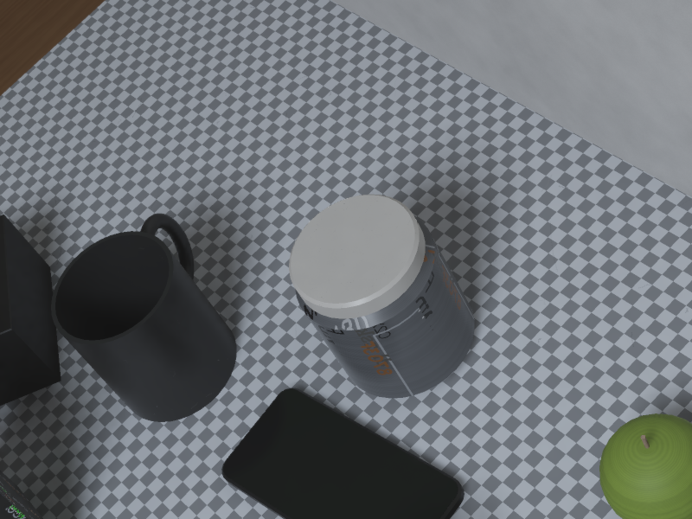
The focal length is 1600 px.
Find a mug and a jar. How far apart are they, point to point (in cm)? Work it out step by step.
Mug: pixel (163, 345), depth ≈ 99.0 cm
Jar: pixel (381, 296), depth ≈ 90.9 cm
Difference in the image plane ≈ 13.8 cm
Depth difference = 99.0 - 90.9 = 8.1 cm
Straight-line distance = sqrt(difference in the image plane^2 + depth difference^2) = sqrt(13.8^2 + 8.1^2) = 16.0 cm
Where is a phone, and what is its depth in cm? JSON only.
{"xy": [334, 468], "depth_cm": 96.6}
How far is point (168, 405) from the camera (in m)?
1.029
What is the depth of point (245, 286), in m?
1.090
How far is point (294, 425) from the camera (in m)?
0.995
